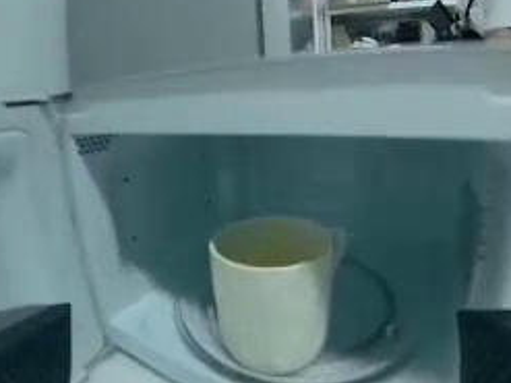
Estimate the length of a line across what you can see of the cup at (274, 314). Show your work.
True size: about 12.0 cm
Endpoints: (274, 216), (274, 375)
Size in pixels = 375 - 216 = 159 px
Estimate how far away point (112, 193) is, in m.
0.270
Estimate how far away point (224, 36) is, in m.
0.559
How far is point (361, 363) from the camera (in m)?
0.209
